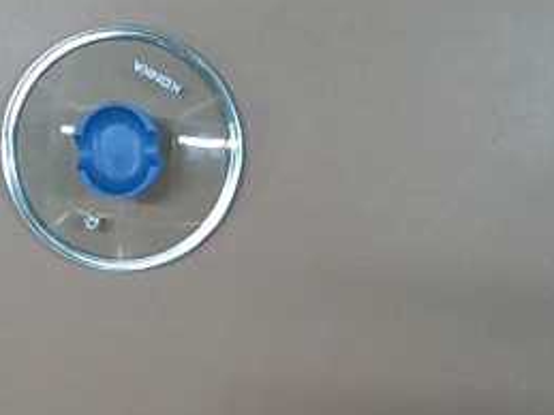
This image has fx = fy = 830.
Give me the depth of the spot at pixel (x=433, y=336).
(A) 635 mm
(B) 423 mm
Answer: A
Give me the depth of the spot at pixel (x=227, y=345).
(A) 69 mm
(B) 619 mm
(C) 298 mm
(D) 144 mm
Answer: B
Give me the depth of the spot at pixel (x=319, y=116).
(A) 306 mm
(B) 616 mm
(C) 434 mm
(D) 215 mm
Answer: B
Give me the depth of the spot at pixel (x=411, y=272).
(A) 1135 mm
(B) 630 mm
Answer: B
Give me the depth of the spot at pixel (x=255, y=272).
(A) 393 mm
(B) 250 mm
(C) 971 mm
(D) 618 mm
Answer: D
Give me the depth of the spot at pixel (x=411, y=401).
(A) 1329 mm
(B) 637 mm
(C) 2774 mm
(D) 305 mm
Answer: B
depth of the spot at pixel (x=253, y=31)
(A) 202 mm
(B) 117 mm
(C) 607 mm
(D) 350 mm
Answer: C
